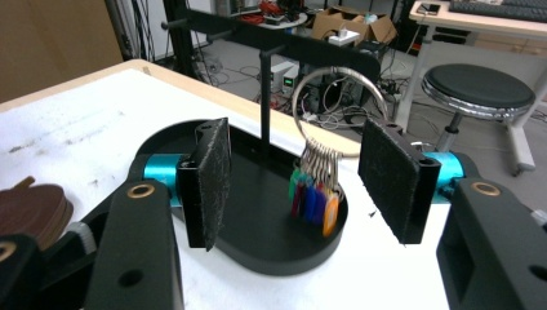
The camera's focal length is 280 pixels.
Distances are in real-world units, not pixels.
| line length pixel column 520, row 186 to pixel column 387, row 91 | 0.919 meters |
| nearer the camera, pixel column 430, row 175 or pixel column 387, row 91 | Pixel column 430, row 175 |
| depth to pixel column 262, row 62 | 0.302 meters |
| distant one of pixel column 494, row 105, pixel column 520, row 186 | Pixel column 520, row 186 |
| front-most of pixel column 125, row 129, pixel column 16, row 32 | Pixel column 125, row 129 |
